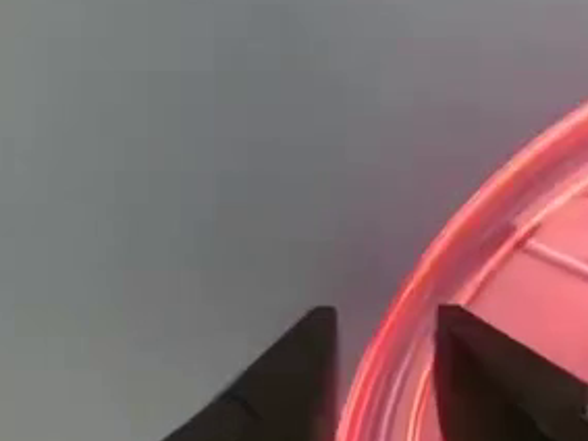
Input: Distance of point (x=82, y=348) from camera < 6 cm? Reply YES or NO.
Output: NO
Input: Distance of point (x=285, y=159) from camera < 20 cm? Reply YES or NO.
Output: YES
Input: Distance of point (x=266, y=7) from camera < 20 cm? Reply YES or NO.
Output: YES
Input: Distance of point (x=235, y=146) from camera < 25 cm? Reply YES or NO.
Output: YES
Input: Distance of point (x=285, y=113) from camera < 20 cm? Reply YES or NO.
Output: YES
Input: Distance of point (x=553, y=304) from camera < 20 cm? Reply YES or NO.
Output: YES
